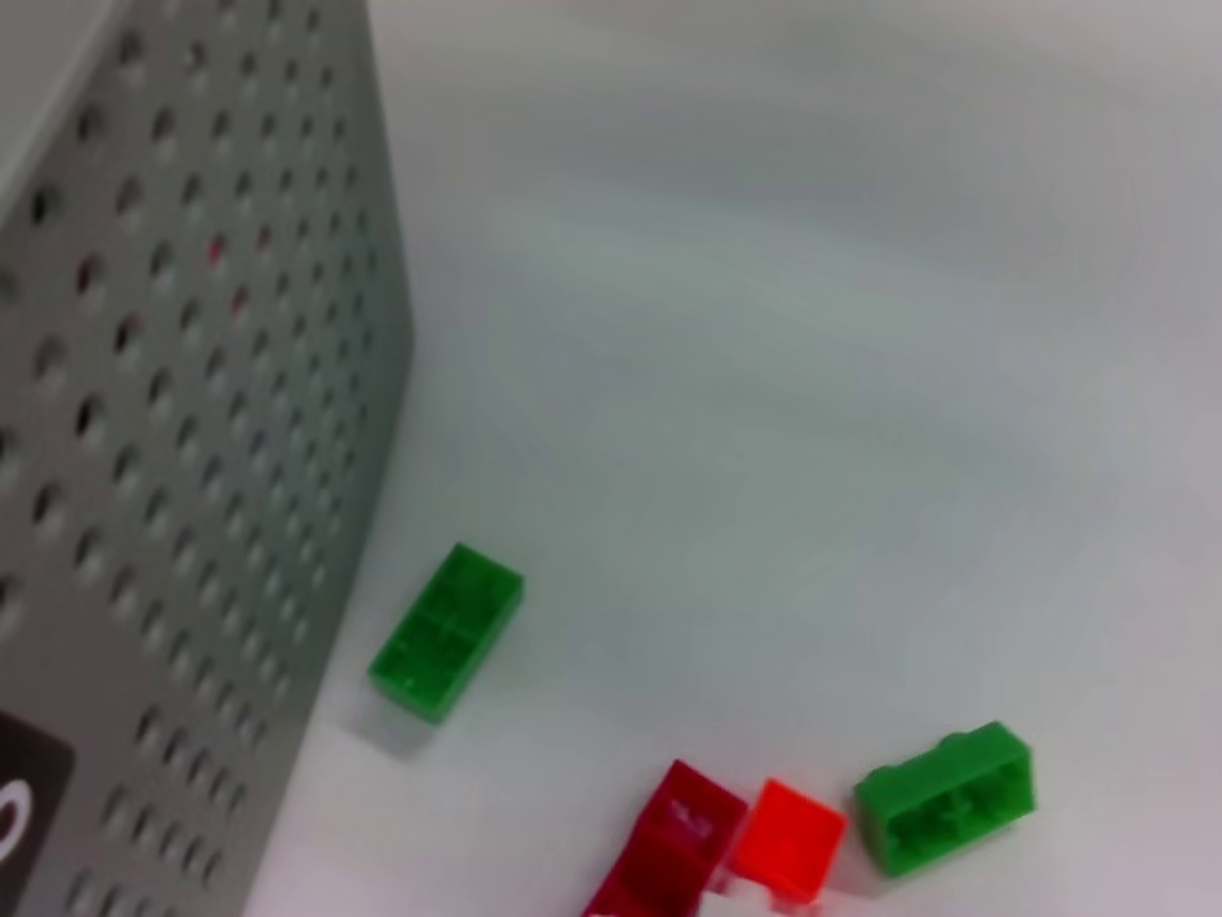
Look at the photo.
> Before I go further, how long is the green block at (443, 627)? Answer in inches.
1.3
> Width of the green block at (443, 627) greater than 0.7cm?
yes
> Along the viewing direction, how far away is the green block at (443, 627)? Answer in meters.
0.223
